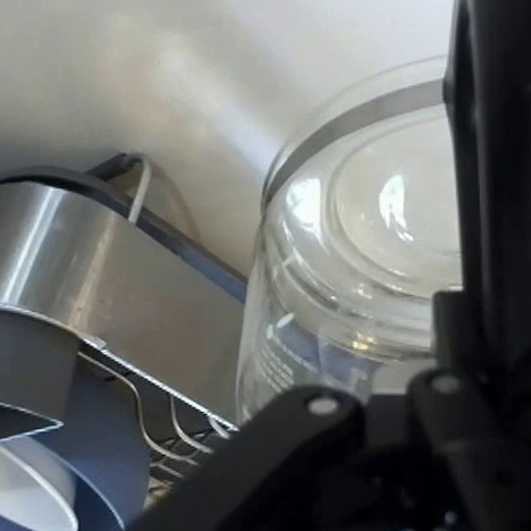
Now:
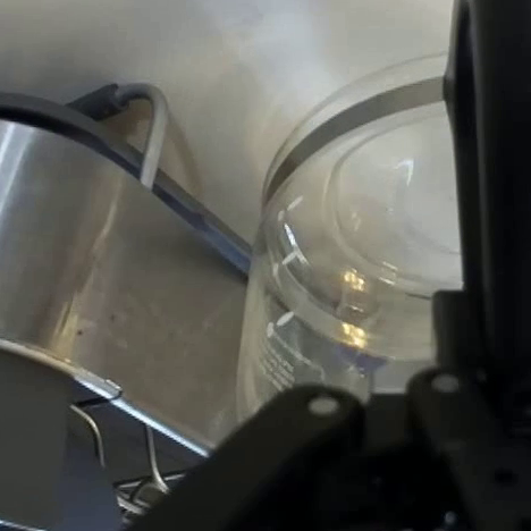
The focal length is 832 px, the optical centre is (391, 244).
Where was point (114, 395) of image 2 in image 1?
[101, 347]
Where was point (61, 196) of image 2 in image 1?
[74, 230]
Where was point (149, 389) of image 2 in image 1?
[131, 348]
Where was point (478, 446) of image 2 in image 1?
on the gripper
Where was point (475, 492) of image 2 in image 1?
on the gripper
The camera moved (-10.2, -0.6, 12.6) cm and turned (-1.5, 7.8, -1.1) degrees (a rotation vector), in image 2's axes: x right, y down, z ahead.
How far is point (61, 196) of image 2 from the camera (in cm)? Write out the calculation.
Match in image 1: (74, 230)
Lens distortion: small
Without the rotation = (74, 230) rotated by (1.5, -7.8, 1.1) degrees = (-63, 199)
Disparity in x = -63 - 61 = -124 px
Pixels from centre = -63 - 391 = -454 px
Depth = (focal length * move right - pixels from centre * move ahead) / disparity = (832 * (-10.2) - (-454) * 12.6) / (-124) = (-8486.4 - (-5720.4)) / (-124) = -2766 / (-124) = 22.3 cm
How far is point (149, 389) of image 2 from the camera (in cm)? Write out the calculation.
Match in image 1: (131, 348)
Lens distortion: small
Without the rotation = (131, 348) rotated by (1.5, -7.8, 1.1) degrees = (-1, 325)
Disparity in x = -1 - 149 = -150 px
Pixels from centre = -1 - 391 = -392 px
Depth = (focal length * move right - pixels from centre * move ahead) / disparity = (832 * (-10.2) - (-392) * 12.6) / (-150) = (-8486.4 - (-4939.2)) / (-150) = -3547.2 / (-150) = 23.6 cm
